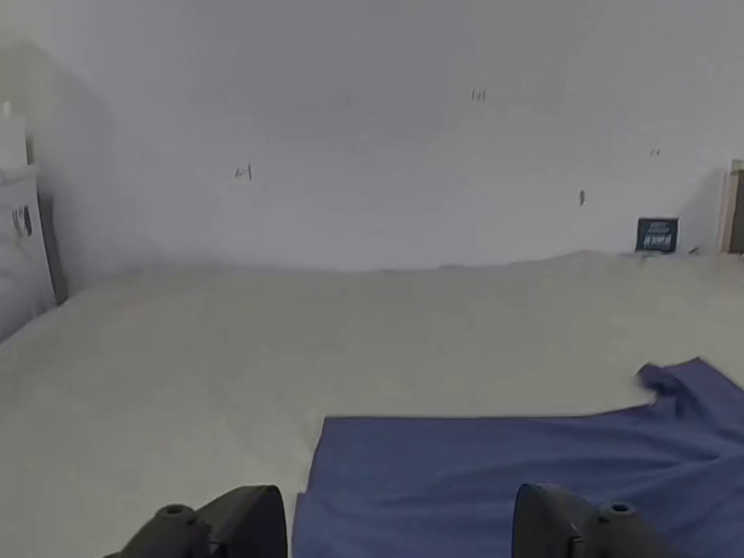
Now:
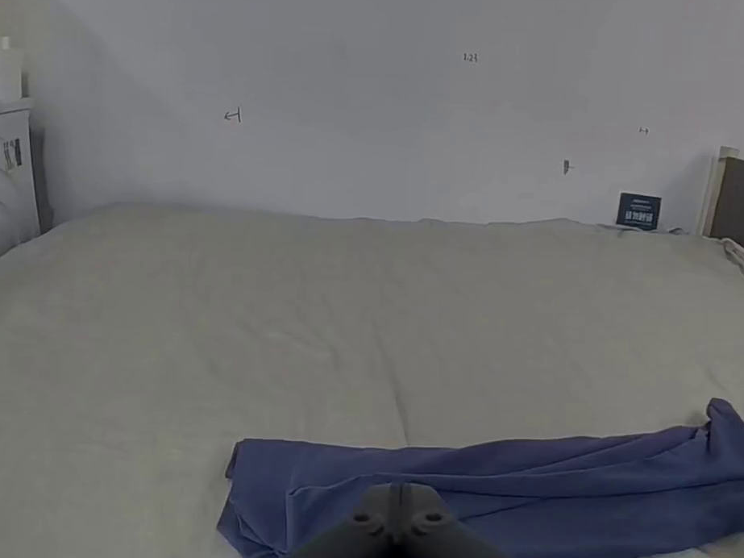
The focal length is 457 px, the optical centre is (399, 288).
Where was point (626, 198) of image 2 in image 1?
[644, 223]
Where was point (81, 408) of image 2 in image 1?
[120, 500]
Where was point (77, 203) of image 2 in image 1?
[91, 271]
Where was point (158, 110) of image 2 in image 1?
[167, 172]
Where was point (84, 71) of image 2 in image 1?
[89, 135]
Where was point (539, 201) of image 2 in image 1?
[557, 234]
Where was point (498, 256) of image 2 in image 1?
[525, 298]
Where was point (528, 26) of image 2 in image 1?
[531, 59]
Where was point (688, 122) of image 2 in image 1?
[697, 139]
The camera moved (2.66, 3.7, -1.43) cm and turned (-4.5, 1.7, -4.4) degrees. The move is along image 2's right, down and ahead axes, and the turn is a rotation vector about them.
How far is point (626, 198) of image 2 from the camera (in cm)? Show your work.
Same point in image 1: (644, 223)
Lens distortion: too large to triangulate
Estimated depth ≈ 138.2 cm
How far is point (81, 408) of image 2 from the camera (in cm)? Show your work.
Same point in image 1: (120, 500)
Lens distortion: too large to triangulate
Estimated depth ≈ 40.4 cm
